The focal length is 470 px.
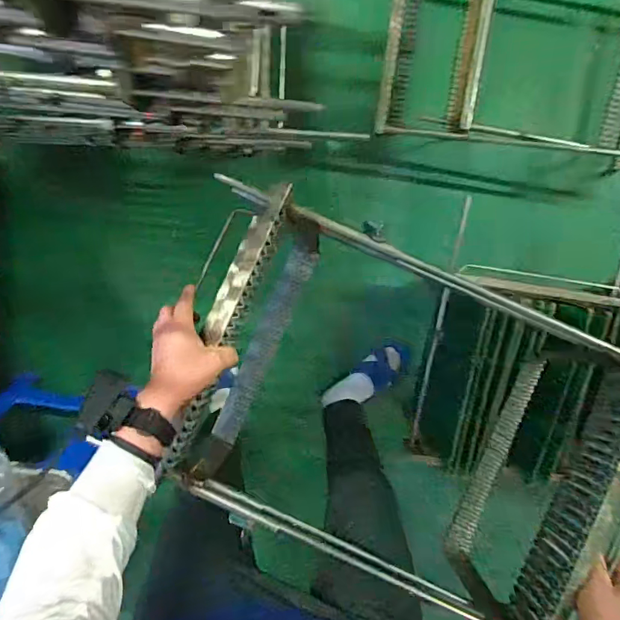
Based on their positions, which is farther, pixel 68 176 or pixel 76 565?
pixel 68 176

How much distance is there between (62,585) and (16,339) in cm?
96.5

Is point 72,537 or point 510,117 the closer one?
point 72,537

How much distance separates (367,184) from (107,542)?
100.0 centimetres

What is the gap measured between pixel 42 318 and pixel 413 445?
3.189 ft

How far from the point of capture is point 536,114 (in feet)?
4.293

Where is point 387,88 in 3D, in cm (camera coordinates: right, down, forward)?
(15.1, -43.1, 92.6)

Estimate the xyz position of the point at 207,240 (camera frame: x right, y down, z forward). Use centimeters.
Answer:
(-25.4, -17.1, 115.4)

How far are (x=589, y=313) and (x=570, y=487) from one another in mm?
469

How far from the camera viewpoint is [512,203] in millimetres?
1199

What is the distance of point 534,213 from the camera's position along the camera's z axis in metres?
1.180

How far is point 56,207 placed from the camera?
1.127 m

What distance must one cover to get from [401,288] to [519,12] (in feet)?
2.677

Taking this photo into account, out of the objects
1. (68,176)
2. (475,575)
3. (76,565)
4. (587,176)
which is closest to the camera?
(76,565)

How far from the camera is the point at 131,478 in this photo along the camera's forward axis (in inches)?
17.02

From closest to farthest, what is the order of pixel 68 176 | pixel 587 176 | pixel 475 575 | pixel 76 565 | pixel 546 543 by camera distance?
pixel 76 565
pixel 546 543
pixel 475 575
pixel 68 176
pixel 587 176

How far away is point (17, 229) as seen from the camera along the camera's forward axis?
1.116m

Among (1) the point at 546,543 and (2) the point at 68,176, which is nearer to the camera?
(1) the point at 546,543

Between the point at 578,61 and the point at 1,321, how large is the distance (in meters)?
1.552

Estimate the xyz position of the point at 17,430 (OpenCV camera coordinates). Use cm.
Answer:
(-69.8, 28.8, 109.8)

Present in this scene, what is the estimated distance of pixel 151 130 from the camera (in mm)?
740

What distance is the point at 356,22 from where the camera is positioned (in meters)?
1.302

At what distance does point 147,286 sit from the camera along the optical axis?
46.20 inches
